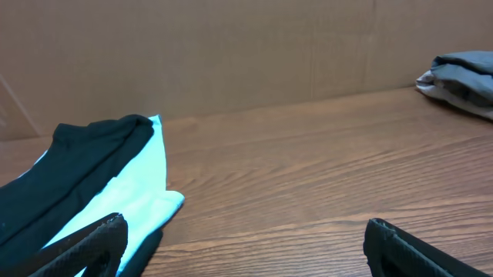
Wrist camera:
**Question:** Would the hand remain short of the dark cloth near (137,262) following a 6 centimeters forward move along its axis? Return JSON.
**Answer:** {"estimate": true}

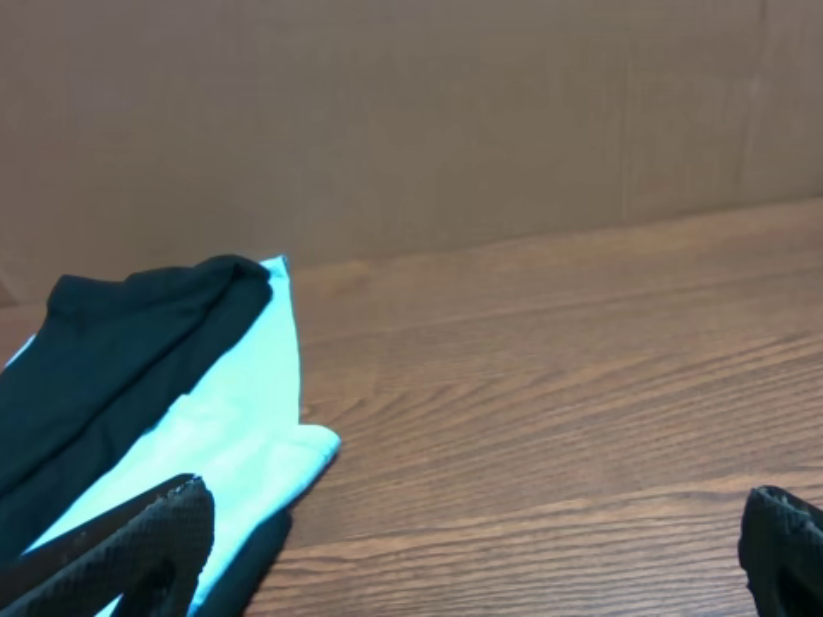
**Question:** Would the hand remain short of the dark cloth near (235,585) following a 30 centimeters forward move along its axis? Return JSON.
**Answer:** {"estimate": false}

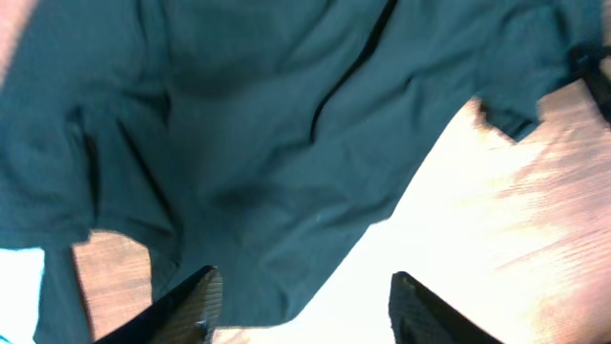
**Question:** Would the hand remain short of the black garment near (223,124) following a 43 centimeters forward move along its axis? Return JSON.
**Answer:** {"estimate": false}

